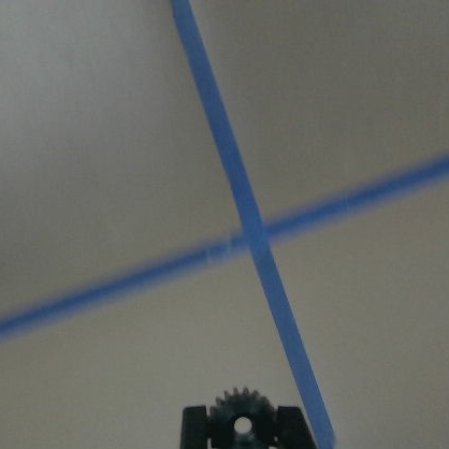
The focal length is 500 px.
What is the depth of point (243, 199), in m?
0.253
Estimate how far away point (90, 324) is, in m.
0.260
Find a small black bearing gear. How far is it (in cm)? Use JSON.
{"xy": [242, 446], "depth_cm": 14.9}
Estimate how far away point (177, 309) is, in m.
0.257
